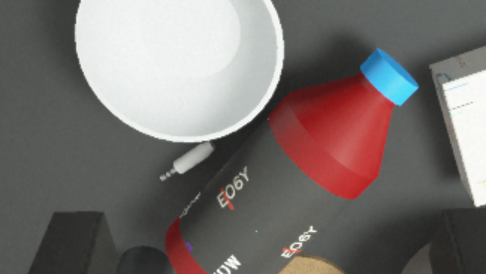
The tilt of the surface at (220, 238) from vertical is 61°.
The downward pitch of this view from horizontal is 64°.
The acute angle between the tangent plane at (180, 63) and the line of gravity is 89°.
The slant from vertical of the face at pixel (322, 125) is 43°.
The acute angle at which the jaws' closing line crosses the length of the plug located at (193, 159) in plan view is 36°.
